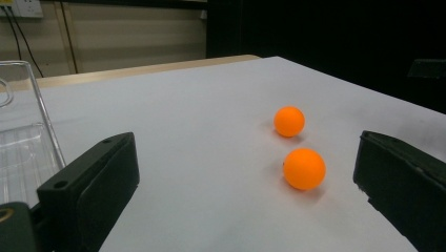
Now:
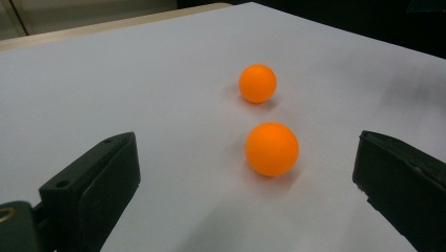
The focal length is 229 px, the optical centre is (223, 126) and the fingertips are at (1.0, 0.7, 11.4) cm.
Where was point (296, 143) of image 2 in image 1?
[323, 164]
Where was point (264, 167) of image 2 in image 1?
[298, 181]
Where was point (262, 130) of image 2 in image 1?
[297, 153]
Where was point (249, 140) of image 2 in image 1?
[287, 159]
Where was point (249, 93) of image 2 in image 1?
[283, 128]
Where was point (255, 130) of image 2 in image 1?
[290, 153]
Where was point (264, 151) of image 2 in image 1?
[300, 167]
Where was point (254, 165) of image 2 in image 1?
[289, 179]
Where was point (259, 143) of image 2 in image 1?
[295, 161]
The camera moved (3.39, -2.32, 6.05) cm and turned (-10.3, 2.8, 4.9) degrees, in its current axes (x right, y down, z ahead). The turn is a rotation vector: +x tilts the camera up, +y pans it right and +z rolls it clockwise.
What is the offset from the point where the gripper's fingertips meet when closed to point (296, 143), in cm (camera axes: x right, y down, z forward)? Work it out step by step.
Match in image 1: (323, 164)
Lens distortion: small
With the camera's turn undone = (323, 164) rotated by (10.3, -2.8, -4.9) degrees = (310, 114)
Parallax in y = 114 - 143 = -29 px
Pixels from centre = 114 - 126 = -12 px
Depth = (focal length · move down - pixels from centre · move ahead) / parallax = (229 · (-2.32) - (-12) · 6.05) / (-29) = (-531.28 - (-72.6)) / (-29) = -458.68 / (-29) = 15.8 cm
Right of the camera = (x - centre x) · depth / focal length = (296 - 223) · 15.8 / 229 = 5.0 cm
Down from the camera = (y - centre y) · depth / focal length = (143 - 126) · 15.8 / 229 = 1.2 cm
Offset = (right, down, depth) - fingertips = (5.0, 1.2, 15.8) - (1.0, 0.7, 11.4) = (4.0, 0.5, 4.4) cm
Is that point where the fingertips would close? no
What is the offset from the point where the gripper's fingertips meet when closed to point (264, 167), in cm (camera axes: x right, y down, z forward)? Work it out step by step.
Match in image 1: (298, 181)
Lens distortion: small
With the camera's turn undone = (298, 181) rotated by (10.3, -2.8, -4.9) degrees = (287, 133)
Parallax in y = 133 - 167 = -34 px
Pixels from centre = 133 - 126 = 7 px
Depth = (focal length · move down - pixels from centre · move ahead) / parallax = (229 · (-2.32) - 7 · 6.05) / (-34) = (-531.28 - 42.35) / (-34) = -573.63 / (-34) = 16.9 cm
Right of the camera = (x - centre x) · depth / focal length = (264 - 223) · 16.9 / 229 = 3.0 cm
Down from the camera = (y - centre y) · depth / focal length = (167 - 126) · 16.9 / 229 = 3.0 cm
Offset = (right, down, depth) - fingertips = (3.0, 3.0, 16.9) - (1.0, 0.7, 11.4) = (2.0, 2.3, 5.5) cm
Is that point where the fingertips would close? no
